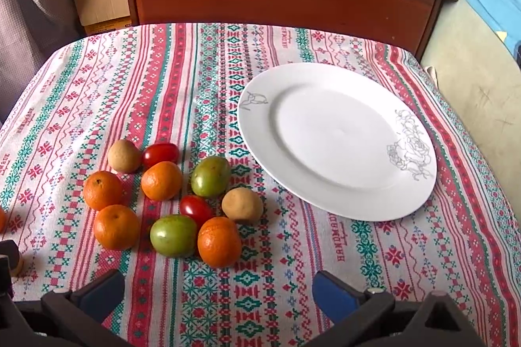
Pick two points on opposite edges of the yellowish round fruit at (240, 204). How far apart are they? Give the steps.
Real span: about 2.8 cm
Opposite edges: (224, 196), (261, 214)
Span in the image = sqrt((261 - 224)^2 + (214 - 196)^2) = 41 px
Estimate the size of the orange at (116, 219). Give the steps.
Real span: about 3.1 cm
Opposite edges: (116, 204), (116, 249)
Span in the image = 249 - 204 = 45 px
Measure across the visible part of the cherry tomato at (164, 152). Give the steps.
Real span: about 3.0 cm
Opposite edges: (142, 158), (178, 150)
Span in the image = sqrt((178 - 142)^2 + (158 - 150)^2) = 37 px
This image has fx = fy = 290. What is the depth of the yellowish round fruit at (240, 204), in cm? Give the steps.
Distance = focal length * real span / span in the image = 290 * 2.8 / 41 = 19.8 cm
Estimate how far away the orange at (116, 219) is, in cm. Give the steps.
Distance = focal length * real span / span in the image = 290 * 3.1 / 45 = 20.0 cm
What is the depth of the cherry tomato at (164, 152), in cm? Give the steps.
Distance = focal length * real span / span in the image = 290 * 3.0 / 37 = 23.5 cm
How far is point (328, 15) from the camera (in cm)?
32.5
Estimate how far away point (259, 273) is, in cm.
19.4
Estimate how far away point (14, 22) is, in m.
0.341
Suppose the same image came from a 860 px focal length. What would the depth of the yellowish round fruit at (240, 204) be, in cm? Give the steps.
Distance = focal length * real span / span in the image = 860 * 2.8 / 41 = 58.7 cm
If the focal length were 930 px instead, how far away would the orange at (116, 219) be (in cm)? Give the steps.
Distance = focal length * real span / span in the image = 930 * 3.1 / 45 = 64.1 cm
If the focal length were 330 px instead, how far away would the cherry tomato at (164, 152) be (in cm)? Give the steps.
Distance = focal length * real span / span in the image = 330 * 3.0 / 37 = 26.8 cm
